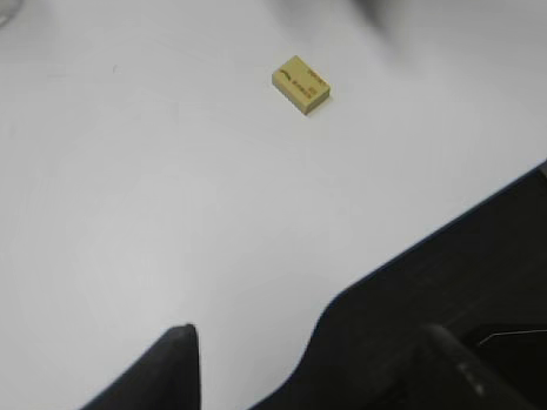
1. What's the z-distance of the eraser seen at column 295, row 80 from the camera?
35.2cm
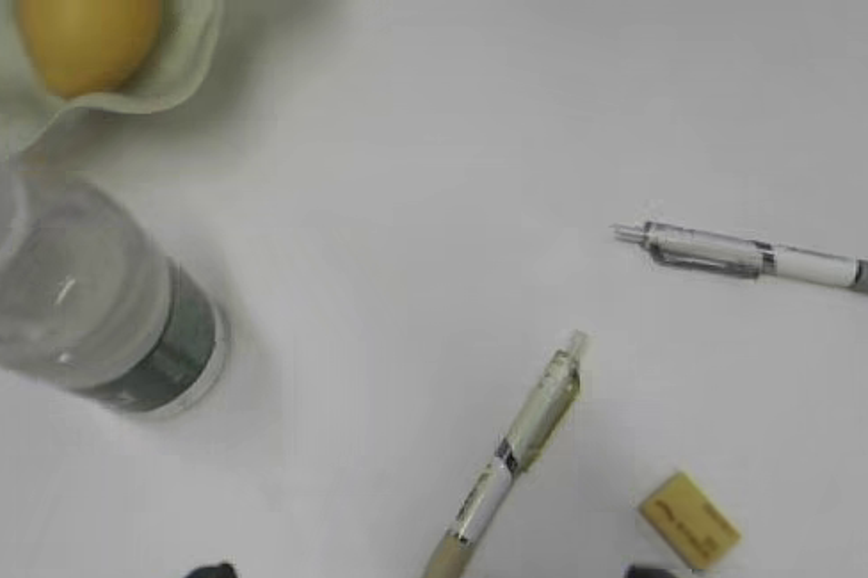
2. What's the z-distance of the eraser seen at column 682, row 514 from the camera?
33.0cm
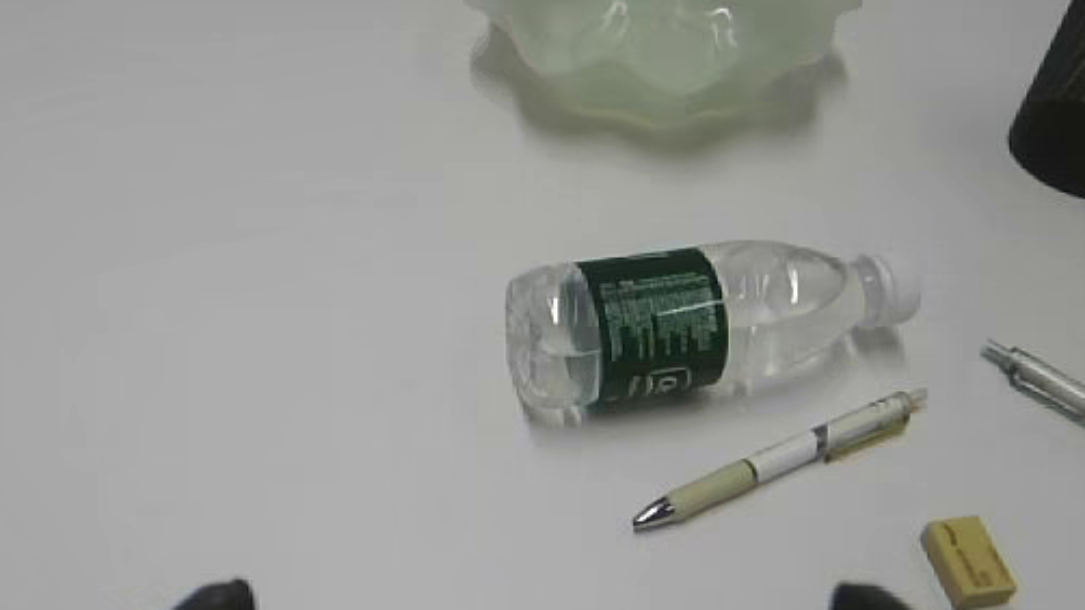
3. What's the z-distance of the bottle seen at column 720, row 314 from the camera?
42.2cm
